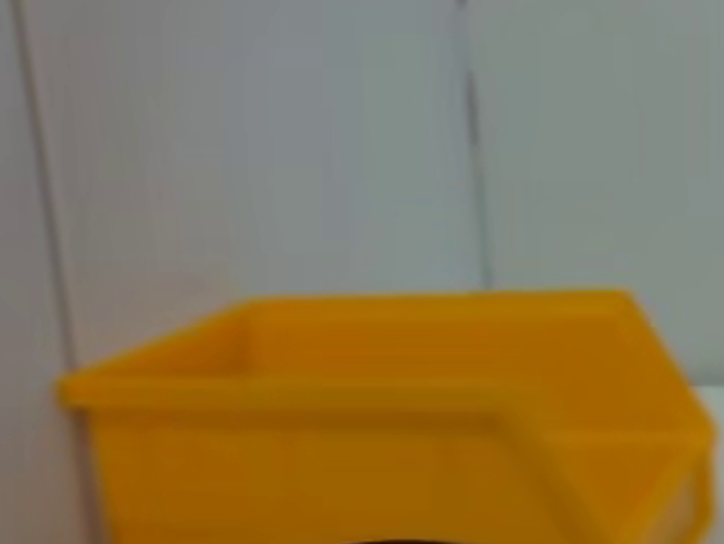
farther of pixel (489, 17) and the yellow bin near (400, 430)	pixel (489, 17)
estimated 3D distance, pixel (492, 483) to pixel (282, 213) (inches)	10
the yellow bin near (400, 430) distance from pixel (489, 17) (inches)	18
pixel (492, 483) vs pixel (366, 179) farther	pixel (366, 179)
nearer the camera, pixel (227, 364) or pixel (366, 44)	pixel (227, 364)
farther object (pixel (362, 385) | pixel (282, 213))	pixel (282, 213)
